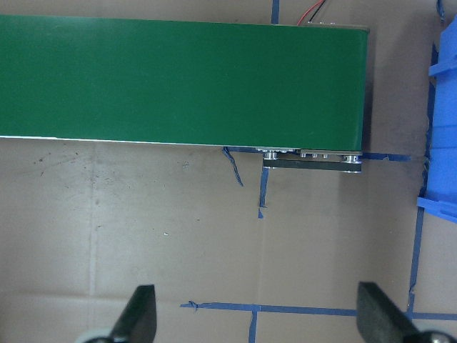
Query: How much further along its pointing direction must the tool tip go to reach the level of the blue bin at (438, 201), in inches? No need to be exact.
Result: 11
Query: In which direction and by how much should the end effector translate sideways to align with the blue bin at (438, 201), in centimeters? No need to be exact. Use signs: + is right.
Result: 27
